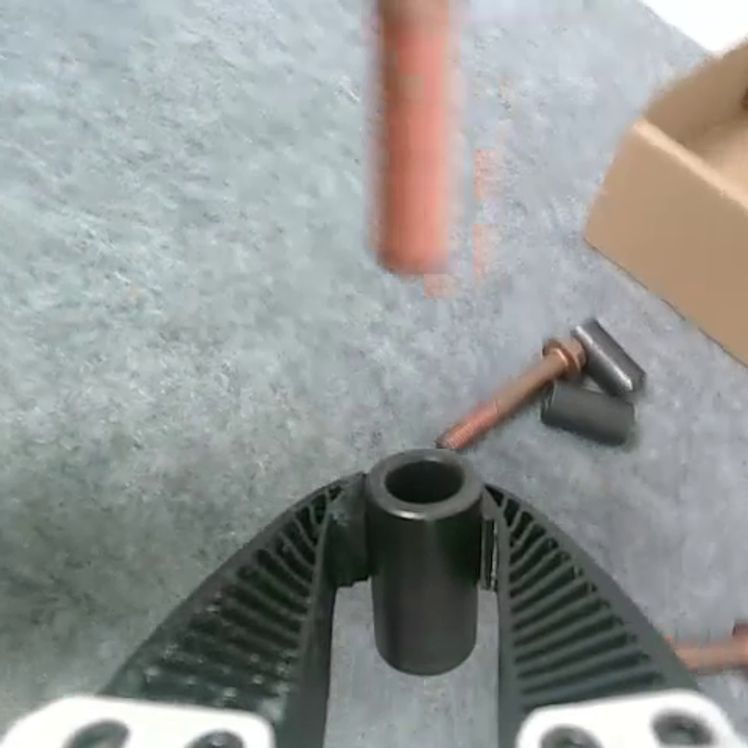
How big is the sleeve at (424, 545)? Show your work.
Real span ≈ 4.2 cm
Opposite edges: (424, 451), (424, 675)
Span in the image = 675 − 451 = 224 px
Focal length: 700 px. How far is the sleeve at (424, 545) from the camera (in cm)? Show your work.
Distance = focal length × real span / span in the image = 700 × 4.2 / 224 = 13.1 cm
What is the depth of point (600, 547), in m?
0.27
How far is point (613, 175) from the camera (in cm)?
31.8
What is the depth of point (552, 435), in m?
0.29
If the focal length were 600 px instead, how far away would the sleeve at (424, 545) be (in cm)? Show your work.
Distance = focal length × real span / span in the image = 600 × 4.2 / 224 = 11.2 cm
